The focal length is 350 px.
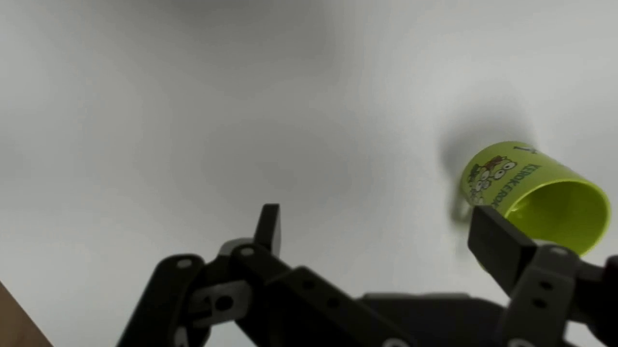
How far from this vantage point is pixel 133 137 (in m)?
0.37

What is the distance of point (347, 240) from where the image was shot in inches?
16.32

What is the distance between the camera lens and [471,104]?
0.34 m

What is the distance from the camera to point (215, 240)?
42.2 cm

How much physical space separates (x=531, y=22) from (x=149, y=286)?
1.192 ft

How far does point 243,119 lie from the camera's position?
35.9 centimetres

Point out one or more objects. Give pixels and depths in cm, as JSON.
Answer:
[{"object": "mug", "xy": [511, 176], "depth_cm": 30.3}]

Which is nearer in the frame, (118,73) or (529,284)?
(529,284)

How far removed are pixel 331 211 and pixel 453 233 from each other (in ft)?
0.47

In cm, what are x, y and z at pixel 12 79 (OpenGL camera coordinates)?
(-29.5, 9.5, -35.1)

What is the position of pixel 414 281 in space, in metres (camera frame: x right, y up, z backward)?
(0.128, -0.131, -0.436)

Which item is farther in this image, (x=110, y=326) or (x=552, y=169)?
(x=110, y=326)

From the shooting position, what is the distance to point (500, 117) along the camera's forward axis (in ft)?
1.15

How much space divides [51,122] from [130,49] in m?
0.12

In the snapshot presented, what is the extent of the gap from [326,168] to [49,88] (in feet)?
0.95

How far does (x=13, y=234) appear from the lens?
429 mm

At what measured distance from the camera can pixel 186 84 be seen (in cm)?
34.7

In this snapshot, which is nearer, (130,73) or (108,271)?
(130,73)
